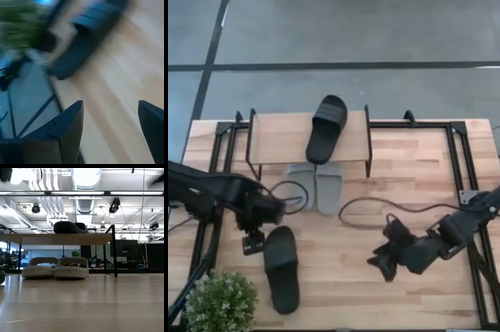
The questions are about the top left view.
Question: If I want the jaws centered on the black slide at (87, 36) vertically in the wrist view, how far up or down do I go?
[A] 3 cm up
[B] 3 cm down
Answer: A

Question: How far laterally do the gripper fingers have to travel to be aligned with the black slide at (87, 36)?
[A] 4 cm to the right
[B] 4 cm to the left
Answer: B

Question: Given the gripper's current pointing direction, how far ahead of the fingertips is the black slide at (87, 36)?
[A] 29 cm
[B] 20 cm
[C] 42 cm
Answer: A

